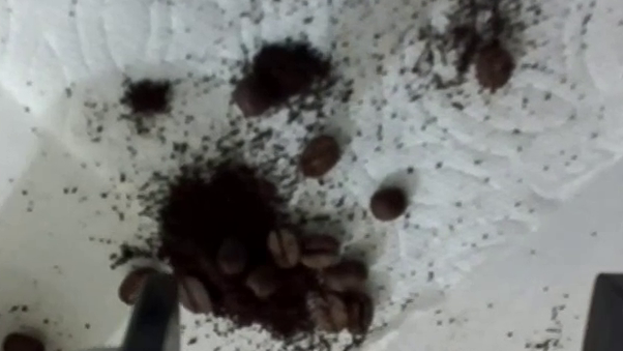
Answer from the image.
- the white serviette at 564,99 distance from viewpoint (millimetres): 185
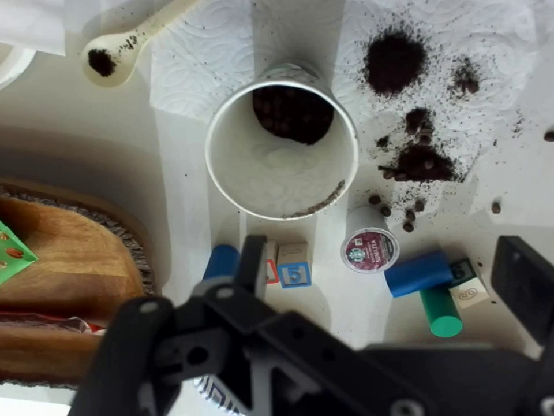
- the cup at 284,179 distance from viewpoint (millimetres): 286
